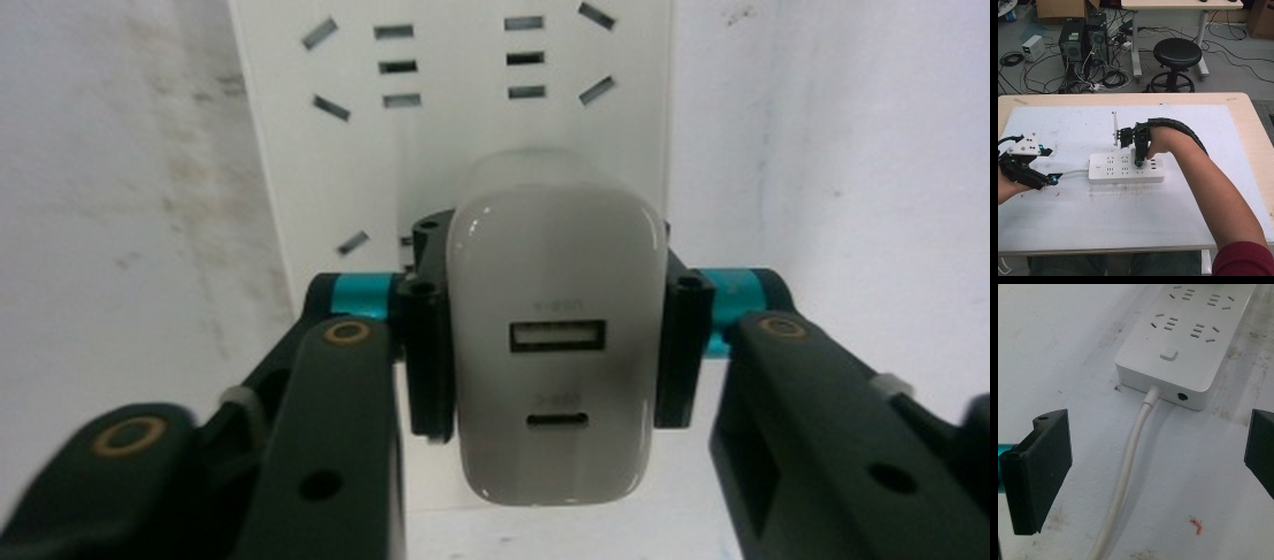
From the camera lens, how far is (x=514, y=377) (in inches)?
3.34

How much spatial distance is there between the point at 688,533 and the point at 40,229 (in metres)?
0.223

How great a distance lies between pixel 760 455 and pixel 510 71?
0.261ft

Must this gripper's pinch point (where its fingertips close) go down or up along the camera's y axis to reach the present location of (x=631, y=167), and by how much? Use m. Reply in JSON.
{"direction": "up", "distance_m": 0.030}

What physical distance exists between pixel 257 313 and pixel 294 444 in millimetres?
103

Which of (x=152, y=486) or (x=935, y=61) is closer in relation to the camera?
(x=152, y=486)

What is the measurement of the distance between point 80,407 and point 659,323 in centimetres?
17.4

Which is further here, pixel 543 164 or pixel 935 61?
pixel 935 61

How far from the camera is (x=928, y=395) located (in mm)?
165

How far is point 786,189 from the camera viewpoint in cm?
14.0

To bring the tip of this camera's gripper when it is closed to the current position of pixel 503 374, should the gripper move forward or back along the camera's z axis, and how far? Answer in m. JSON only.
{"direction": "back", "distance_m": 0.028}

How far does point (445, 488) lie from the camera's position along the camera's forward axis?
131mm

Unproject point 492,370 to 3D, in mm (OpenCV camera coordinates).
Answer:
(0, 15, 84)

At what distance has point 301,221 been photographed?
0.109 m

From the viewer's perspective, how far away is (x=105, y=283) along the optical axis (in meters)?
0.142

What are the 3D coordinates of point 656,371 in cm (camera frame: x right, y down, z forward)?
(2.8, 1.6, 8.7)

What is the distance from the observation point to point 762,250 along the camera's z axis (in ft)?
0.478

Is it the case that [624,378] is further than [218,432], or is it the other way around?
[624,378]

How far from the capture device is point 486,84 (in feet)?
0.331

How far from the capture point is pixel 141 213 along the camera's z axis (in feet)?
0.445

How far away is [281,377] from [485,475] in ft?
0.130

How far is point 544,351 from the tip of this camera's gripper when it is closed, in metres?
0.030

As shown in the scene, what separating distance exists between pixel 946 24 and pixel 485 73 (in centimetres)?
12.1

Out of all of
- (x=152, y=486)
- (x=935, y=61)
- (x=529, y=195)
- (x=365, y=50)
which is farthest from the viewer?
(x=935, y=61)

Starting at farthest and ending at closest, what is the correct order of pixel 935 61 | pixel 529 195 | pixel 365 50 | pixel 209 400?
pixel 209 400 > pixel 935 61 > pixel 365 50 > pixel 529 195

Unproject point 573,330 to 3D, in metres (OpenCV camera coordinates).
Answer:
(0.013, 0.008, 0.082)

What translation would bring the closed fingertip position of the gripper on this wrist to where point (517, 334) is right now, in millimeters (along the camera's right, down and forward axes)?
(-5, 2, -30)
